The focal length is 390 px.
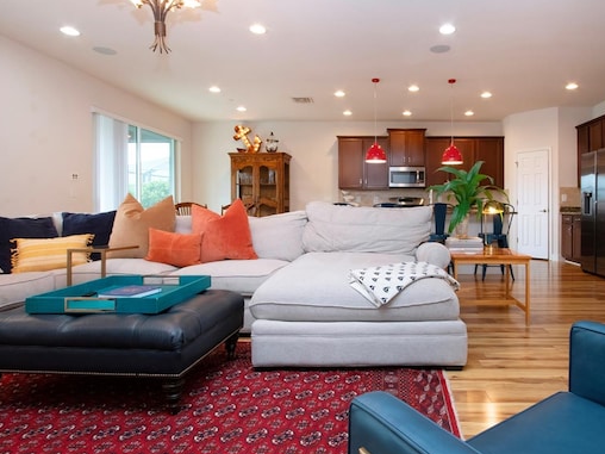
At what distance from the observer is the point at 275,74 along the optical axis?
5.09 m

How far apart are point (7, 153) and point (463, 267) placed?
226 inches

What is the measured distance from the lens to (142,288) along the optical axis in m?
2.04

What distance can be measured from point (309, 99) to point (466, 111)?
2942 mm

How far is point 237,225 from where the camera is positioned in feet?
10.8

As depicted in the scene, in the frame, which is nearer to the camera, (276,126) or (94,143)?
(94,143)

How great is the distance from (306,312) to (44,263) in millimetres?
2112

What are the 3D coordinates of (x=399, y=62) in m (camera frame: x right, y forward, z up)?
(1.14, 4.74, 1.95)

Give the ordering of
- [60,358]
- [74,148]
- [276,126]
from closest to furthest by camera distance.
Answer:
[60,358] → [74,148] → [276,126]

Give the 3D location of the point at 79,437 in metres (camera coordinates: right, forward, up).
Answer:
(-0.87, 1.47, -0.82)

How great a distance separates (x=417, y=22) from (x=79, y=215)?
3.58 metres

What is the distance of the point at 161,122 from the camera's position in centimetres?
689

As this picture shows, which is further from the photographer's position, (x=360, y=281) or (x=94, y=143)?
(x=94, y=143)

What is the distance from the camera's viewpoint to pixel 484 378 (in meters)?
2.14

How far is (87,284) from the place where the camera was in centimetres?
214

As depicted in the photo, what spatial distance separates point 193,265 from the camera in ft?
10.1

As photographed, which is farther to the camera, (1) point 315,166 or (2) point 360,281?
(1) point 315,166

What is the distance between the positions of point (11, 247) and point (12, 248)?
0.01 metres

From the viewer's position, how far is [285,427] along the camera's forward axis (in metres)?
1.61

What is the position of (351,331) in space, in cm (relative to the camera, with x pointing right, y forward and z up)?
(27, 217, -57)

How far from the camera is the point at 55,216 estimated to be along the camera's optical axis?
3515mm

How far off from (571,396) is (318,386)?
3.82 ft

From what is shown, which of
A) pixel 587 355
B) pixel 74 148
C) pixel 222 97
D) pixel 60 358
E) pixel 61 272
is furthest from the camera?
pixel 222 97
